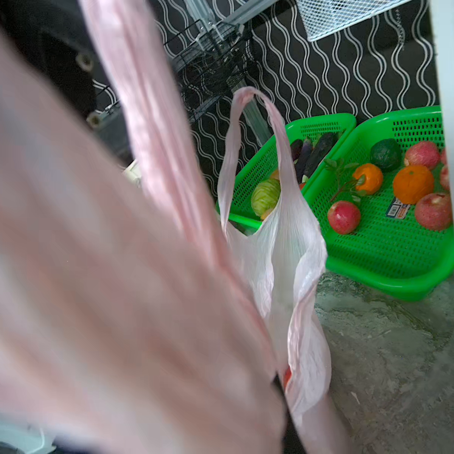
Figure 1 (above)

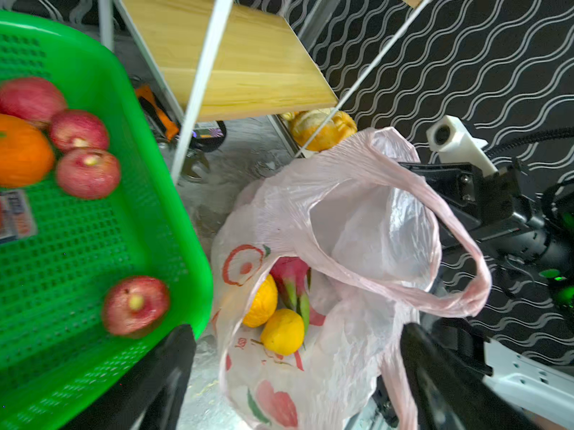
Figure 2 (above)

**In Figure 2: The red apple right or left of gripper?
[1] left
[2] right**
[1] left

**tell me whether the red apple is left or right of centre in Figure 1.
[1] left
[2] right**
[2] right

